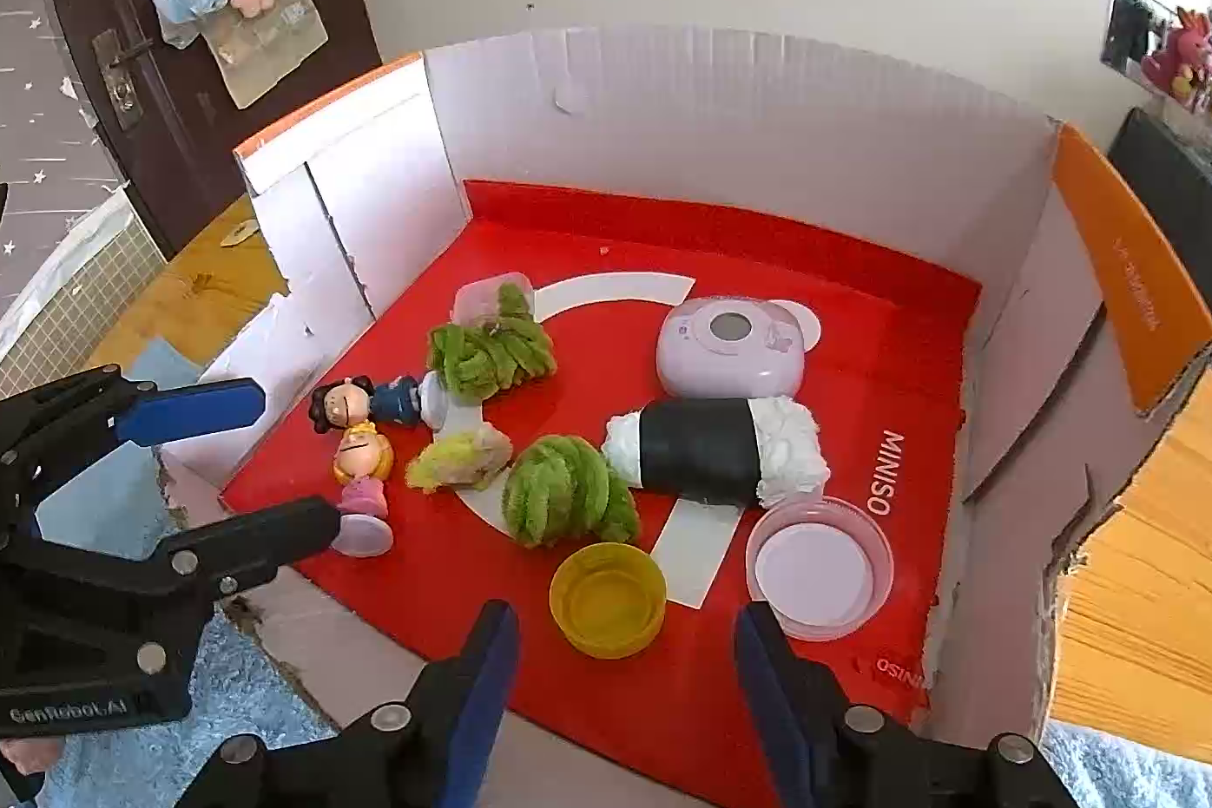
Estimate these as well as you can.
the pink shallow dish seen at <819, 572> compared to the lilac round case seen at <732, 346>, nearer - The pink shallow dish.
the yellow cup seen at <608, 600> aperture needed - 3.0 centimeters.
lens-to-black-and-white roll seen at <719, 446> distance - 15.3 centimeters.
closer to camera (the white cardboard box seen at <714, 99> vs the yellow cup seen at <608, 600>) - The yellow cup.
